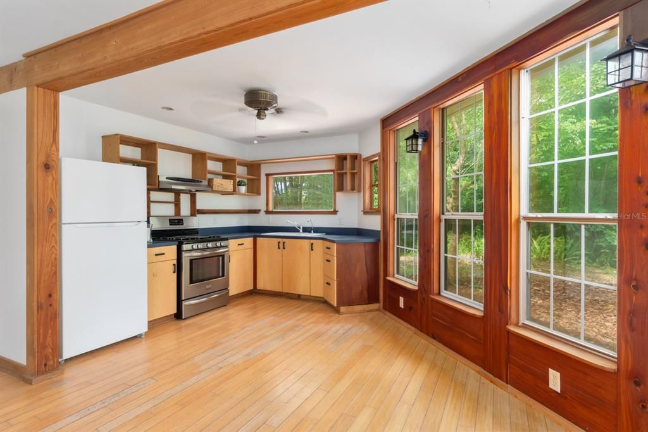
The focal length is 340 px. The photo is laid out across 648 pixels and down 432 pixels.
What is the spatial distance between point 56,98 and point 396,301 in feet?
12.5

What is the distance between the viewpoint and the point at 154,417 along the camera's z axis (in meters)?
2.13

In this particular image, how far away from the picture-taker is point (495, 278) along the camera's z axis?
8.43 ft

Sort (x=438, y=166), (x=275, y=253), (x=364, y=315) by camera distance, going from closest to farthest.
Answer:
(x=438, y=166), (x=364, y=315), (x=275, y=253)

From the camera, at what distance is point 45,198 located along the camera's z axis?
267cm

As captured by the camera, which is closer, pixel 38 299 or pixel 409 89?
pixel 38 299

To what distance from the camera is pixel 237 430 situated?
6.61ft

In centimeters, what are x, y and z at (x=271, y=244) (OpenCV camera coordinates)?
(-78, 43, 510)

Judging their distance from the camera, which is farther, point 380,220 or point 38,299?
point 380,220

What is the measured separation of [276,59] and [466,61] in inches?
59.5

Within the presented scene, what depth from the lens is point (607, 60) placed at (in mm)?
1651

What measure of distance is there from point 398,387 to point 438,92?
2597 millimetres

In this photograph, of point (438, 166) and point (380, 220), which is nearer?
point (438, 166)

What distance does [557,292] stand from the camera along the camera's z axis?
2189 millimetres

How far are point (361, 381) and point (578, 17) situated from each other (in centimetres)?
275

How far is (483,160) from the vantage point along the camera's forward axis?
271 cm

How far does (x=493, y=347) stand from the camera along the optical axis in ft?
8.46

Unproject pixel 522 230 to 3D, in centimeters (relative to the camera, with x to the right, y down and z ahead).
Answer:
(141, 11, 243)

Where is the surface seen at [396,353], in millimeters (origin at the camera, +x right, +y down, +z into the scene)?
(664, 1255, 3133)

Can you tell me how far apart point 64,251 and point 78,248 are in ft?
0.37

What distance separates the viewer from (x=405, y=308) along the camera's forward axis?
3832 mm

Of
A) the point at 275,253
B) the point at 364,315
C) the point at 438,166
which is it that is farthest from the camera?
the point at 275,253

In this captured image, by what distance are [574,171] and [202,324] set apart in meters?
3.76
